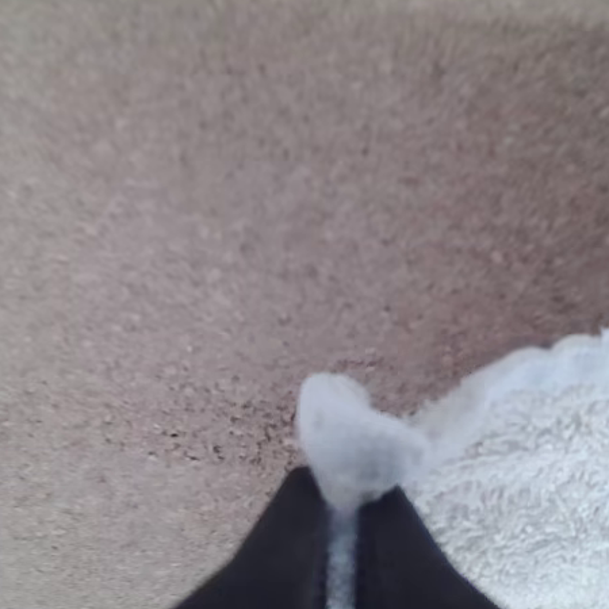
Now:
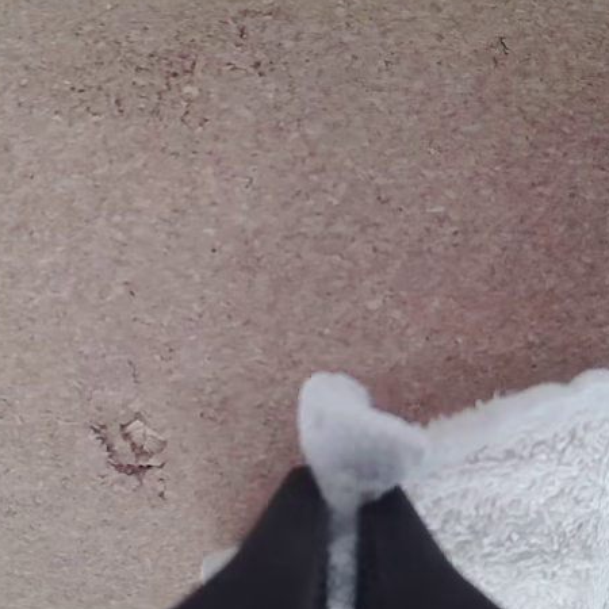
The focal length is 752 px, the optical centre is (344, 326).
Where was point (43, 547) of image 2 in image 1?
out of view
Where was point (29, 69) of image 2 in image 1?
[110, 401]
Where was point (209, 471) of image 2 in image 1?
out of view
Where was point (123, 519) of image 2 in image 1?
out of view
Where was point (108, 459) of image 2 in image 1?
out of view
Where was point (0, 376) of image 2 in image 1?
out of view
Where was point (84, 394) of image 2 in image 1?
out of view
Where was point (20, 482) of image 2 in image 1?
out of view
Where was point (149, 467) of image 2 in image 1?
out of view
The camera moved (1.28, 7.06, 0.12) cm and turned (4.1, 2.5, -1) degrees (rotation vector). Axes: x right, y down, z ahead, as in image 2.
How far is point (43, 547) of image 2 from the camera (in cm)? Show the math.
Match in image 1: out of view, so can't triangulate
Depth ≈ 14.6 cm
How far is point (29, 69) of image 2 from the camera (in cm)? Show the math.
Match in image 1: (110, 401)
Lens distortion: too large to triangulate
Depth ≈ 12.3 cm
